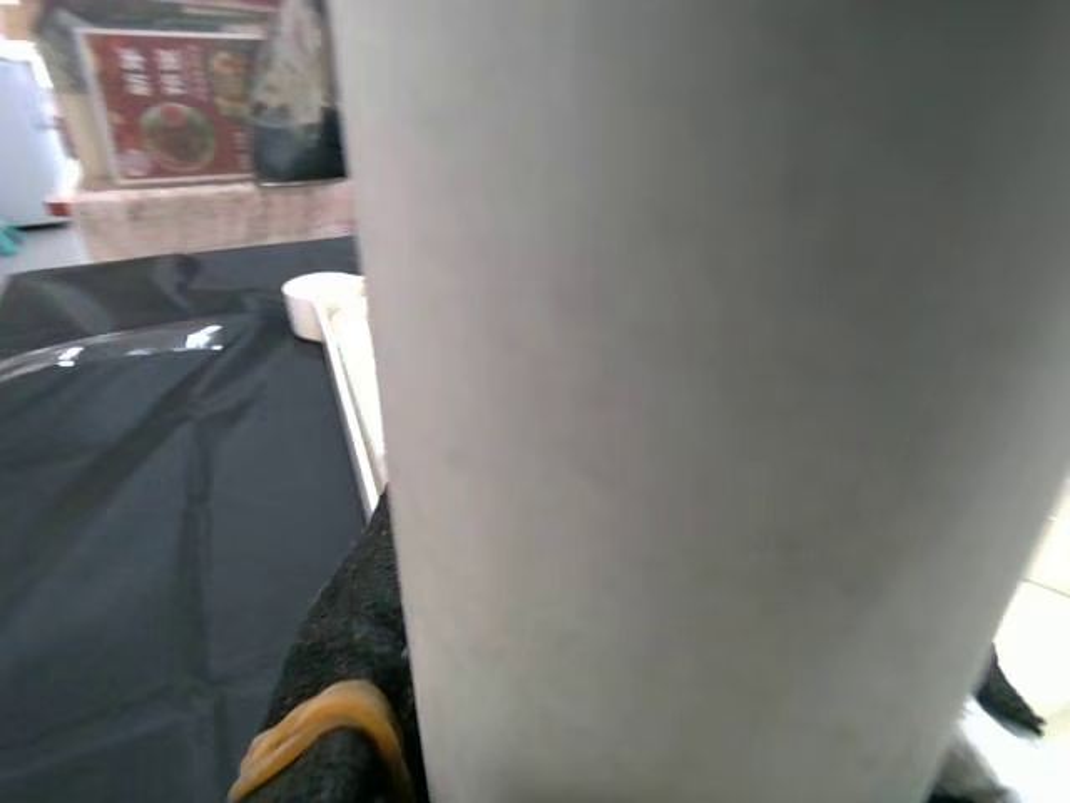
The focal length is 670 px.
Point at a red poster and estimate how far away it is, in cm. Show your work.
Pixel: (169, 91)
Opposite edges: (169, 34), (169, 181)
Apparent size = 181 - 34 = 147 px
Real size ≈ 19.1 cm
Distance from the camera = focal length * real size / apparent size = 670 * 19.1 / 147 = 87.1 cm
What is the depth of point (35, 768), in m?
0.230
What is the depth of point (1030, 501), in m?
0.050
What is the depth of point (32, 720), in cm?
24.6
